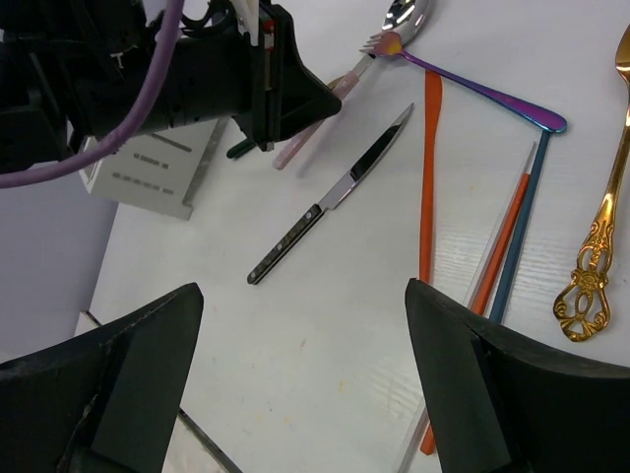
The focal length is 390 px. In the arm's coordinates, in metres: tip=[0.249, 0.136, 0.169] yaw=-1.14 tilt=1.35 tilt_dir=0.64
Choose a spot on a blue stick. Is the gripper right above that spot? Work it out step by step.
Blue stick: at (499, 304)
Spot straight below the gripper: (467, 331)
Offset right in the image ≈ 0.023 m
Offset up in the image ≈ 0.012 m
Image right, in the arm's axes = (cos(yaw), sin(yaw)) = (cos(-1.14), sin(-1.14)) = (0.418, -0.909)
Image up, in the arm's axes = (-sin(yaw), cos(yaw)) = (0.909, 0.418)
Move = offset right · image right + offset up · image up = 0.023 · (0.418, -0.909) + 0.012 · (0.909, 0.418) = (0.021, -0.016) m
New position = tip + move = (0.249, 0.136) + (0.021, -0.016) = (0.270, 0.120) m
Distance to move = √(0.021² + (-0.016)²) = 0.026 m
Lined up (within 0.02 m)? 0.026 ≥ 0.02, so no
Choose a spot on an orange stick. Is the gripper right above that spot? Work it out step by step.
Orange stick: at (427, 447)
Spot straight below the gripper: (467, 331)
Offset right in the image ≈ -0.038 m
Offset up in the image ≈ -0.067 m
Image right, in the arm's axes = (cos(yaw), sin(yaw)) = (cos(-1.14), sin(-1.14)) = (0.418, -0.909)
Image up, in the arm's axes = (-sin(yaw), cos(yaw)) = (0.909, 0.418)
Move = offset right · image right + offset up · image up = -0.038 · (0.418, -0.909) + (-0.067) · (0.909, 0.418) = (-0.077, 0.007) m
New position = tip + move = (0.249, 0.136) + (-0.077, 0.007) = (0.172, 0.143) m
Distance to move = √((-0.077)² + 0.007²) = 0.077 m
Lined up (within 0.02 m)? 0.077 ≥ 0.02, so no
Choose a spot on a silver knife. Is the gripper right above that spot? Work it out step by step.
Silver knife: at (350, 179)
Spot straight below the gripper: (467, 331)
Offset right in the image ≈ -0.078 m
Offset up in the image ≈ 0.139 m
Image right, in the arm's axes = (cos(yaw), sin(yaw)) = (cos(-1.14), sin(-1.14)) = (0.418, -0.909)
Image up, in the arm's axes = (-sin(yaw), cos(yaw)) = (0.909, 0.418)
Move = offset right · image right + offset up · image up = -0.078 · (0.418, -0.909) + 0.139 · (0.909, 0.418) = (0.094, 0.129) m
New position = tip + move = (0.249, 0.136) + (0.094, 0.129) = (0.343, 0.265) m
Distance to move = √(0.094² + 0.129²) = 0.160 m
Lined up (within 0.02 m)? 0.160 ≥ 0.02, so no
